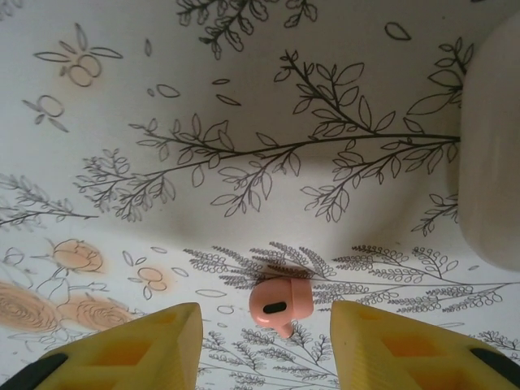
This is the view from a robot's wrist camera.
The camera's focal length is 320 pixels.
how much to nudge the hand left or right for the coral-pink earbud at 280,302
[inches] Return JSON. Use signs: + is right.
=> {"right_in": 0.2}
How far must the end effector move forward until its tips are level with the coral-pink earbud at 280,302? [inches] Return JSON.
=> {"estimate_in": 0.3}
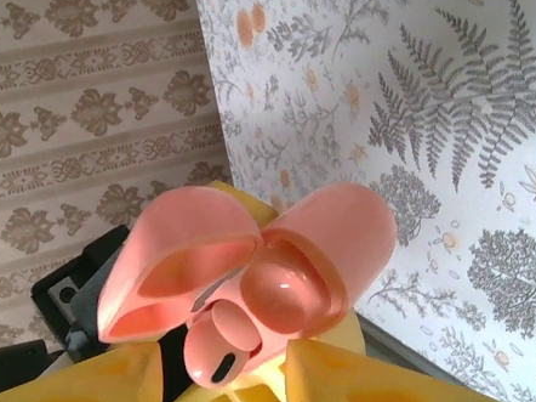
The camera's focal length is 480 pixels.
how much to nudge the hand left or right for the case at 330,242
[inches] Return JSON. Positive means right.
=> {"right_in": 0.7}
How far must the end effector move forward until its tips are level with the earbud at 221,345? [inches] Return JSON.
=> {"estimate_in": 0.4}
